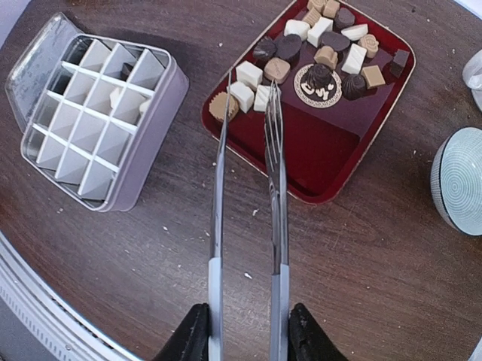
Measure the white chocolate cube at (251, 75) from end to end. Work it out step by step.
Actual size ~ 3.1 cm
Edges: (236, 66), (261, 82)
Size in pixels = sqrt((261 - 236)**2 + (82 - 66)**2) = 30 px
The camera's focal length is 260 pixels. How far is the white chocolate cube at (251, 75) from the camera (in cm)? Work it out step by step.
Distance from the camera = focal length * actual size / size in pixels = 260 * 3.1 / 30 = 26.9 cm
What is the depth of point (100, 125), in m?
0.283
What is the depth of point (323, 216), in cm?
25.6
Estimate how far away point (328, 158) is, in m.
0.260
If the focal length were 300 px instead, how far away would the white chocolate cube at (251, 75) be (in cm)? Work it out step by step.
Distance from the camera = focal length * actual size / size in pixels = 300 * 3.1 / 30 = 31.0 cm
